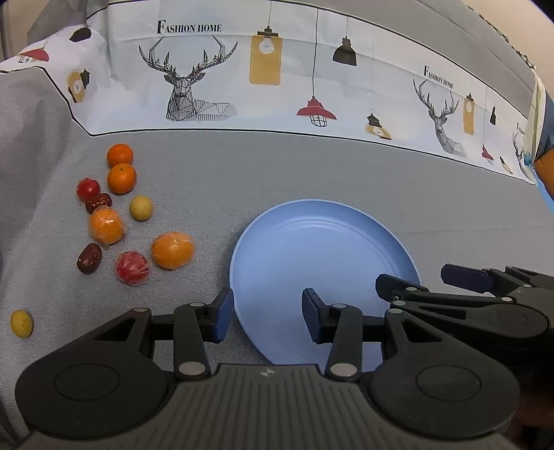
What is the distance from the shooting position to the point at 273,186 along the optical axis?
325 millimetres

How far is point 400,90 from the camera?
48.0 centimetres

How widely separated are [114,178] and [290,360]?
0.882ft

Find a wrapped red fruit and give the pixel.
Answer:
[132, 268]

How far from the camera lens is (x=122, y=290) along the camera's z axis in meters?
0.21

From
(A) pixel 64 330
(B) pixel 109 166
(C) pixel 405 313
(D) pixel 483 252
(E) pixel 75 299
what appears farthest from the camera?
(D) pixel 483 252

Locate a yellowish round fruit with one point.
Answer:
(141, 208)

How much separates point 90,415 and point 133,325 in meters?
0.05

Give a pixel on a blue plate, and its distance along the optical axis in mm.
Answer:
[312,242], 273 mm

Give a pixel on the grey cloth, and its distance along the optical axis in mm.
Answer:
[312,166], 364 mm

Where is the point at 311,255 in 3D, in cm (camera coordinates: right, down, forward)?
(4.3, 2.4, 26.4)

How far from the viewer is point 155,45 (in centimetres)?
35.9

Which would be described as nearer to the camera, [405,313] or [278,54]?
[405,313]

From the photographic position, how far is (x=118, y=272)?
0.646 feet

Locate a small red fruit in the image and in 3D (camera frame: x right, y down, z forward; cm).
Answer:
(87, 189), at (-21.3, -5.0, 24.5)

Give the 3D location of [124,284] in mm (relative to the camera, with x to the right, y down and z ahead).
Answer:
(-137, 49, 213)

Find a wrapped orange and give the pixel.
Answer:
[173, 250]

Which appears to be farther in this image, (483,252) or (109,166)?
(483,252)

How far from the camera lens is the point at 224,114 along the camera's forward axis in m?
0.41

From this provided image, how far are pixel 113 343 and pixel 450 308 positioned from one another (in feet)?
0.47

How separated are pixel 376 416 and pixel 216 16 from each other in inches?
22.23

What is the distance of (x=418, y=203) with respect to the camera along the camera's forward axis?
0.36m

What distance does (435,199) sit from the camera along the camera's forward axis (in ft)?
1.25
